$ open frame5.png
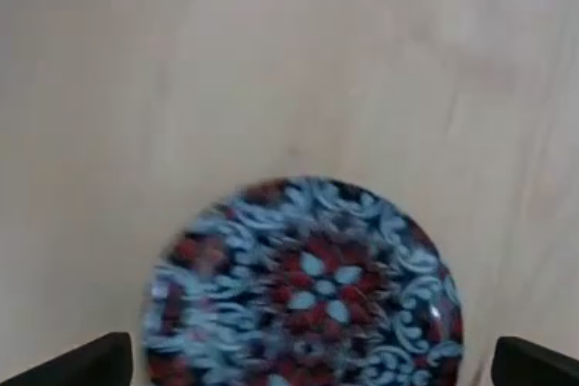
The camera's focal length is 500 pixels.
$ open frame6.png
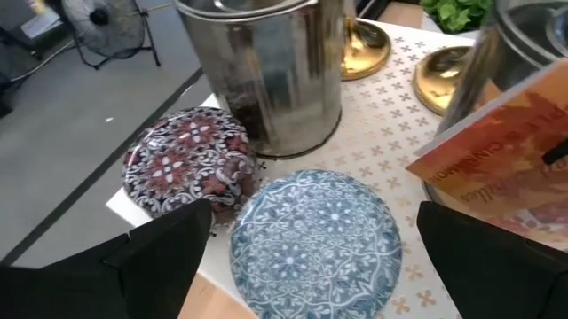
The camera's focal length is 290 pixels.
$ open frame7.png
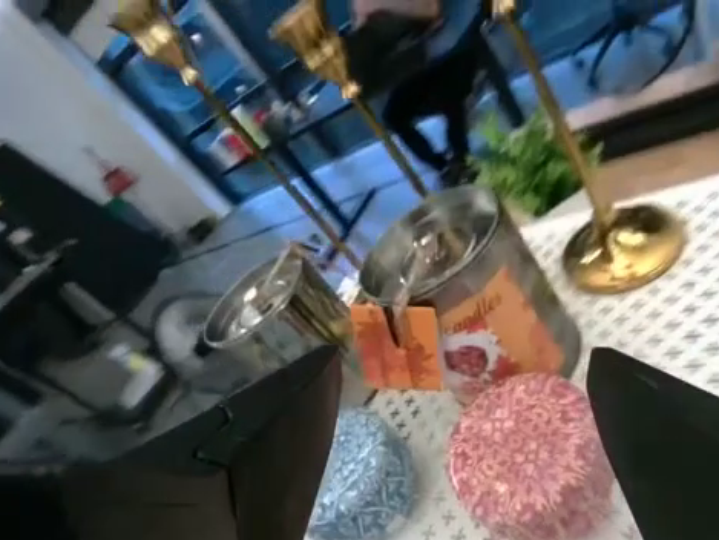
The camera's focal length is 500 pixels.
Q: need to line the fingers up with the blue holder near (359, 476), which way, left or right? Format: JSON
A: {"value": "left"}
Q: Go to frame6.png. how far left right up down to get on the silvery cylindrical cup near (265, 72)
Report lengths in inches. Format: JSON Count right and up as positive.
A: {"right_in": -1, "up_in": 2}
